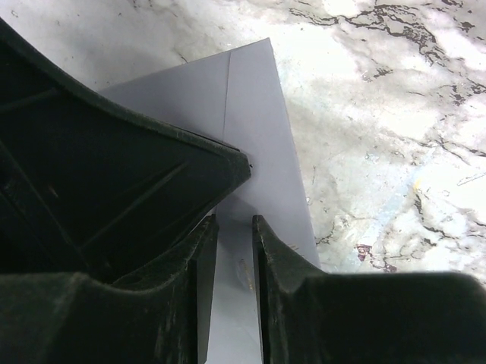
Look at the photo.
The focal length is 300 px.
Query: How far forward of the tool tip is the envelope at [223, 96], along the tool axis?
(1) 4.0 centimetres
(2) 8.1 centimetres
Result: (1)
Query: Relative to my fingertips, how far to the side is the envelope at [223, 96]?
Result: 0.4 centimetres to the left
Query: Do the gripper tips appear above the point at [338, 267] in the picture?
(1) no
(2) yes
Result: (2)
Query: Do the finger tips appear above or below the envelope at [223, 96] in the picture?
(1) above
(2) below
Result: (2)
